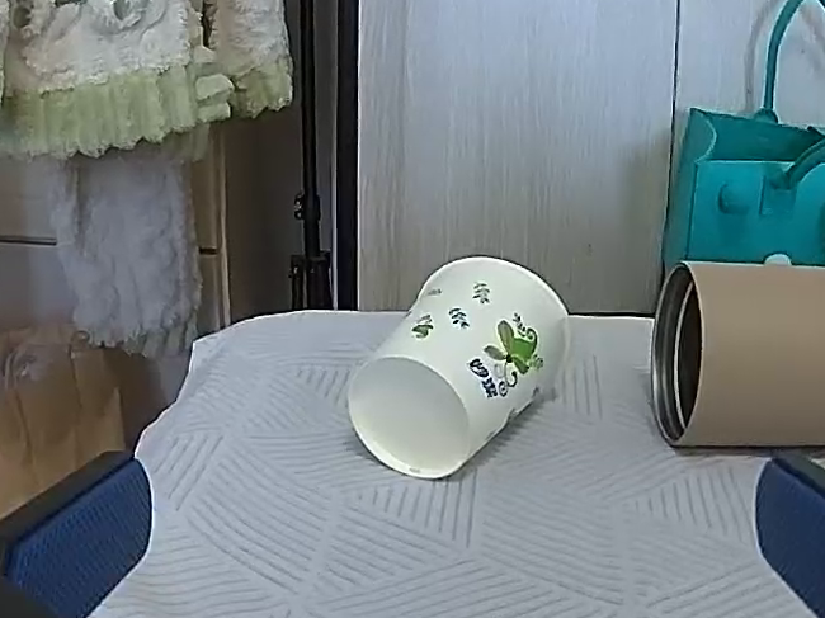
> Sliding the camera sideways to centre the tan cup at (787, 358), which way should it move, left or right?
right
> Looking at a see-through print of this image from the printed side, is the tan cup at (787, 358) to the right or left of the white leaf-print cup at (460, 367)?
right
